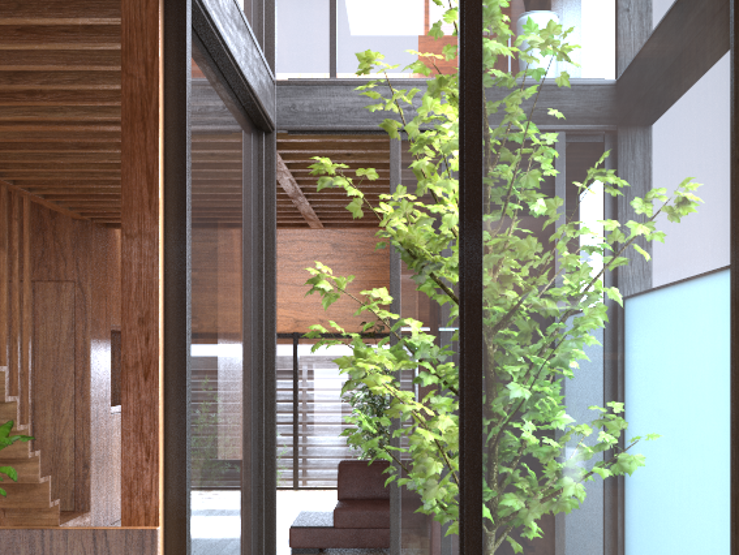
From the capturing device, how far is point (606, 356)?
299 cm

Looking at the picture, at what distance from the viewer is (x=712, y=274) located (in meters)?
2.99

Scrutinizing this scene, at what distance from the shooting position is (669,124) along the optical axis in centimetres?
303

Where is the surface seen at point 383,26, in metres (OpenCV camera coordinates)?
(0.07, -1.10, 5.19)

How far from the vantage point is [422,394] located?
16.6ft

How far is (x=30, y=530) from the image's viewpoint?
2.20 metres

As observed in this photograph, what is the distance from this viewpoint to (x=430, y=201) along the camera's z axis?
5123mm

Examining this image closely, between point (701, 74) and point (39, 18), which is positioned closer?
point (701, 74)

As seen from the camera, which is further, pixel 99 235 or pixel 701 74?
pixel 99 235

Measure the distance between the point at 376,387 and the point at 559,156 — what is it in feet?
3.20

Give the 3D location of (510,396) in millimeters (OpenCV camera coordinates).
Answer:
(367, 311, 2987)

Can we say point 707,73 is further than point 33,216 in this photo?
No

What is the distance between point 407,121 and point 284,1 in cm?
76

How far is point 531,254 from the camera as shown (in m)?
3.01

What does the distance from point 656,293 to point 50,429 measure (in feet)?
20.7

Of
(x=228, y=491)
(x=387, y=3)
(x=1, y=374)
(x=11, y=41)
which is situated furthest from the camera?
(x=1, y=374)

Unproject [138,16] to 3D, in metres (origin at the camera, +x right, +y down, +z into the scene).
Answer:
(-0.59, -0.67, 3.06)

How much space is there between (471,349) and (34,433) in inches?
242

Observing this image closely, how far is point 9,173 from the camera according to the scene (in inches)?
261

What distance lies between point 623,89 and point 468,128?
0.42 metres

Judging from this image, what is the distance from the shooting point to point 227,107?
425 centimetres

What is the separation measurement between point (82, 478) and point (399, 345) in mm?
4826

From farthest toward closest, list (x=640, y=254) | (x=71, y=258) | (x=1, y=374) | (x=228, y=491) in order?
(x=71, y=258)
(x=1, y=374)
(x=228, y=491)
(x=640, y=254)
